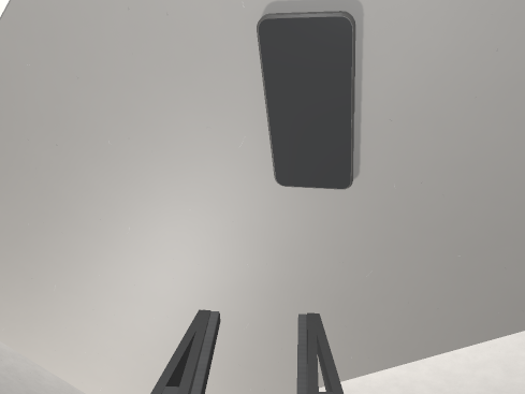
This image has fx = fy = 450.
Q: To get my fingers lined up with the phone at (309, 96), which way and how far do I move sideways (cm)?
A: right 1.8 cm
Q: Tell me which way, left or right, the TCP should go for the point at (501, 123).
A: right
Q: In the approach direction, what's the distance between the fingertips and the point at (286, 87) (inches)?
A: 11.0 in
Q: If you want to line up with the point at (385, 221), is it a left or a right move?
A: right
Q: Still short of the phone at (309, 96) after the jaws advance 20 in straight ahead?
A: no
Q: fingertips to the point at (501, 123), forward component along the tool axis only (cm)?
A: 25.9 cm
